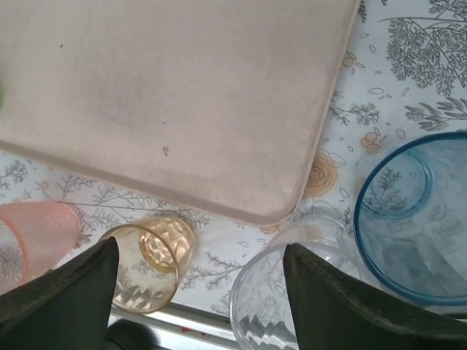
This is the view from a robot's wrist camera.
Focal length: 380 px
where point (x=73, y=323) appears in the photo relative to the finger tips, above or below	below
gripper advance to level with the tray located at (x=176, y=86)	0.211 m
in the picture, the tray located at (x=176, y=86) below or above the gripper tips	above
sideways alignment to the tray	0.024 m left
